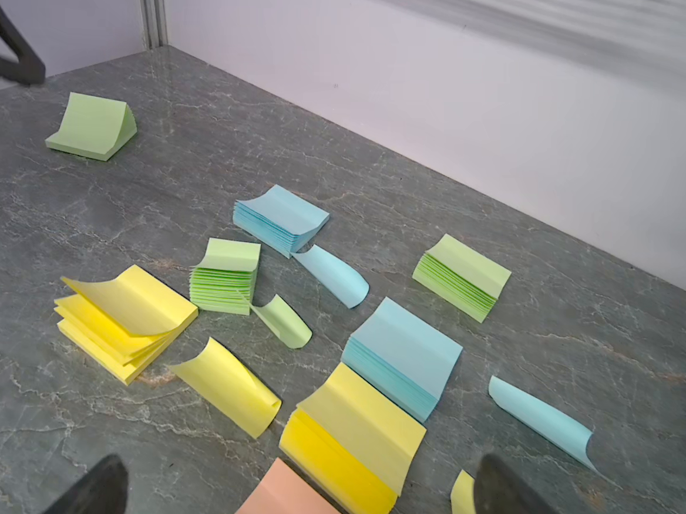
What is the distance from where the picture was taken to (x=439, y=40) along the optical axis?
1.713 ft

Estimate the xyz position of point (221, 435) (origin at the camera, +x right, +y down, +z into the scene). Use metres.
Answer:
(-0.086, 0.117, 0.268)

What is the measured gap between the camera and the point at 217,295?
0.324 m

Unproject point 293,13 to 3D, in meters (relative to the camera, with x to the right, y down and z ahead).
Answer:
(-0.079, -0.349, 0.600)

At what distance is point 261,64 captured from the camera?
66.7 cm

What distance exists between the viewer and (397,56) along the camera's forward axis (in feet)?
1.818

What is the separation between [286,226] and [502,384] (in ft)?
0.790

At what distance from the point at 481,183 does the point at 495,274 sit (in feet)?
0.583

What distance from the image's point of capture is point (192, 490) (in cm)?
24.1

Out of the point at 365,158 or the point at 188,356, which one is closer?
the point at 188,356

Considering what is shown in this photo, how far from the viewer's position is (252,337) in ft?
1.082

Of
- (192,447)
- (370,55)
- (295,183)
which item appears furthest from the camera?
(370,55)

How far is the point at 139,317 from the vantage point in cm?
30.2

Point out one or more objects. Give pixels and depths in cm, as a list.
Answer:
- loose pages (227,387): 29.2 cm

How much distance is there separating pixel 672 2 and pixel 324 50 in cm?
39.4

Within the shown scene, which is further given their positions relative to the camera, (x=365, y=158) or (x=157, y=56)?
(x=157, y=56)

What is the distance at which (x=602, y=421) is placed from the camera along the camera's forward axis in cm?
35.1

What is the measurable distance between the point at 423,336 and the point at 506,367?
78mm
